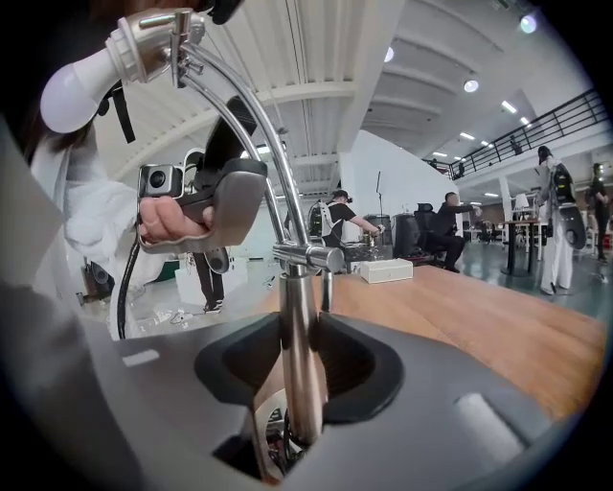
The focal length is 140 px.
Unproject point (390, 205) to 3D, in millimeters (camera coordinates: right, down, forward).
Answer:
(2007, -853, 3044)

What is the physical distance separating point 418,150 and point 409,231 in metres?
6.294

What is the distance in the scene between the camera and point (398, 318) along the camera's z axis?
0.352 metres

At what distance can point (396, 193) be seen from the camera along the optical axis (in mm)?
3048

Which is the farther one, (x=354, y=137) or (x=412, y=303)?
(x=354, y=137)

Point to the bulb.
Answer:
[72,97]

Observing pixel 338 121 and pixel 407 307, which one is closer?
pixel 407 307

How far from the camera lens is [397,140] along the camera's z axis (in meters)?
5.549

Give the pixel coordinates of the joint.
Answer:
[308, 256]

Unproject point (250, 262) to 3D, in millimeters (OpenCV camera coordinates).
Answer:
(-2206, 821, 5710)

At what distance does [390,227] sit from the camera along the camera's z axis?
8.965ft

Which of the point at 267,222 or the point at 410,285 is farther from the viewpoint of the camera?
the point at 267,222

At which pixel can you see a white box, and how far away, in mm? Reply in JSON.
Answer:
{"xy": [385, 271], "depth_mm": 651}

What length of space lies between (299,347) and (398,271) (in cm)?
73.7

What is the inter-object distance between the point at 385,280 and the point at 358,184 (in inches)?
114.27

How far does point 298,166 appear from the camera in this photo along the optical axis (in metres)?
3.422

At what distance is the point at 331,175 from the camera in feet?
13.394

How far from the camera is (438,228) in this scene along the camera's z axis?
1827 millimetres

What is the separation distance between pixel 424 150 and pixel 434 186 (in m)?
4.415

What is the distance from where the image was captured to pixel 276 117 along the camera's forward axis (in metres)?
1.866

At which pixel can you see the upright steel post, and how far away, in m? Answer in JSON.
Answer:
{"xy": [302, 317], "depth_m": 0.094}
